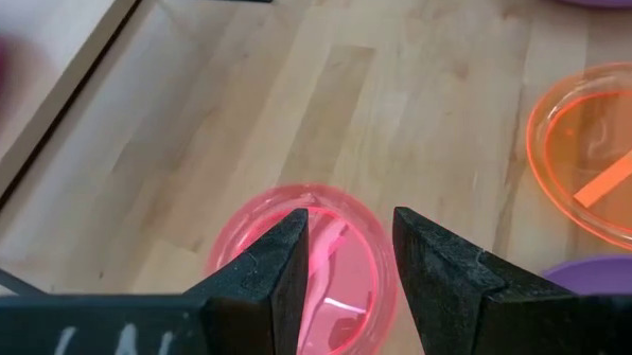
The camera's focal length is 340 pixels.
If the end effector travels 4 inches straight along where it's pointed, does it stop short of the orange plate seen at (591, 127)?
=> yep
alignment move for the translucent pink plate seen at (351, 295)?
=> About 0.5 inches right and 5.0 inches down.
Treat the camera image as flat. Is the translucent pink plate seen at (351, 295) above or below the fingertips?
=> In the camera image, the translucent pink plate seen at (351, 295) is below the fingertips.
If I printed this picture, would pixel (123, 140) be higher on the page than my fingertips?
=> Yep.
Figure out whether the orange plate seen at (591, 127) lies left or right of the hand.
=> I'd say right.
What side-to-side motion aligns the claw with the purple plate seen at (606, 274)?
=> 6.9 inches right.
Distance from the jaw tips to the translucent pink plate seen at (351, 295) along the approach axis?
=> Something like 4.6 inches.
